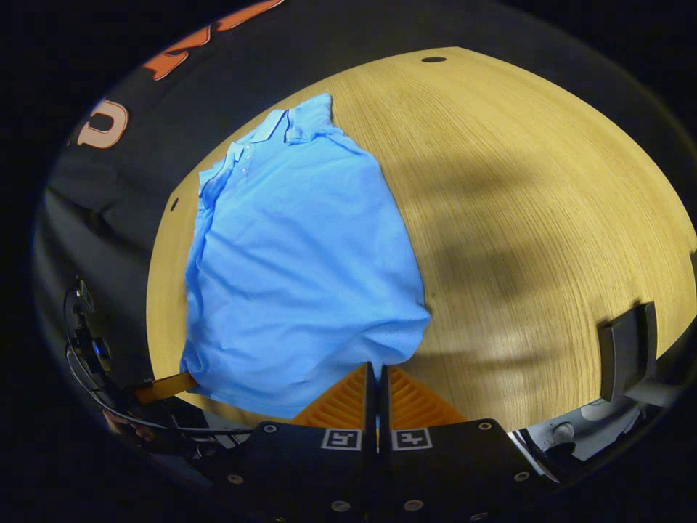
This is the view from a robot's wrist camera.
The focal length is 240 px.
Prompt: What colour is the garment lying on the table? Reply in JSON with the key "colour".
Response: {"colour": "blue"}

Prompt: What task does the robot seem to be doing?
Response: Folding or handling clothing

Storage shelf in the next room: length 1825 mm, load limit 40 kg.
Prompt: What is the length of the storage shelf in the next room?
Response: 1825 mm

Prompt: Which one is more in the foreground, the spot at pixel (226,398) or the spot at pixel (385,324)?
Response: The spot at pixel (385,324) sits closer.

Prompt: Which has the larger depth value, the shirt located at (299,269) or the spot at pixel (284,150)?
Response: It would be the spot at pixel (284,150).

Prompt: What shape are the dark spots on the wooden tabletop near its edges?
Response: Small ovals

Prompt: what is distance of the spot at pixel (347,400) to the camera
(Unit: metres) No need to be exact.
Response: Estimated at 0.10 m.

